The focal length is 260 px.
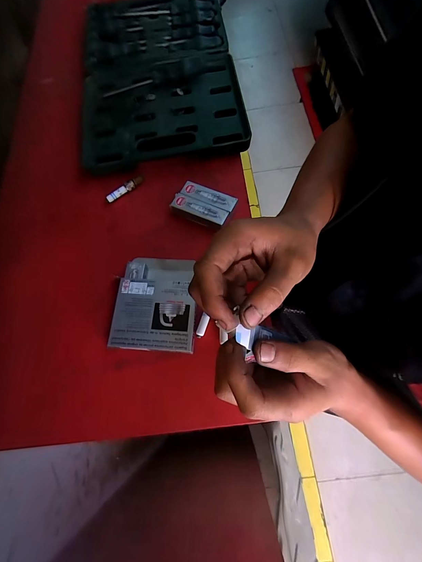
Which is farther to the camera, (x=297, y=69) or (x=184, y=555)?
(x=297, y=69)

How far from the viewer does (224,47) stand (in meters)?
0.46

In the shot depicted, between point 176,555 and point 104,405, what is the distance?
0.37m

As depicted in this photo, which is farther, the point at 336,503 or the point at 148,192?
the point at 336,503

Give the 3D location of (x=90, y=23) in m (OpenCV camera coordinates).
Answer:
(-0.236, -0.507, 0.500)

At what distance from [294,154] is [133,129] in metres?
2.09

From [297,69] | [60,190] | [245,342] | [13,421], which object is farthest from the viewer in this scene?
[297,69]

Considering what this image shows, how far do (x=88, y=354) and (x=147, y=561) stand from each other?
0.41 meters

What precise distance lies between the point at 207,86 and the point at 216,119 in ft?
0.25

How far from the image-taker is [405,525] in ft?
3.87

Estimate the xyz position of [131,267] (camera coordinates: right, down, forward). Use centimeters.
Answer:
(-10.6, -1.9, 35.0)

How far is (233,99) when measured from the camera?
1.425ft

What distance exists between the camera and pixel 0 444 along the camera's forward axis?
12.08 inches

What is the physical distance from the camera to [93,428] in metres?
0.30

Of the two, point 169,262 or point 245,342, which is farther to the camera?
point 169,262

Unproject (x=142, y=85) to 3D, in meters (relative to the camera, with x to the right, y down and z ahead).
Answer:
(-0.119, -0.343, 0.447)

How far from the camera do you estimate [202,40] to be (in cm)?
47.1

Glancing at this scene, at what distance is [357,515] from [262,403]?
1563 mm

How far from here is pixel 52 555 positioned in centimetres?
47.8

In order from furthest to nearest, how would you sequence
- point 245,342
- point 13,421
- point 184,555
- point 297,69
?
point 297,69
point 184,555
point 13,421
point 245,342

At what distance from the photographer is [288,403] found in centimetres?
19.8

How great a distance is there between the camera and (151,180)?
412 mm

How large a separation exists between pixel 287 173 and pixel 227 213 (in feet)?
5.45
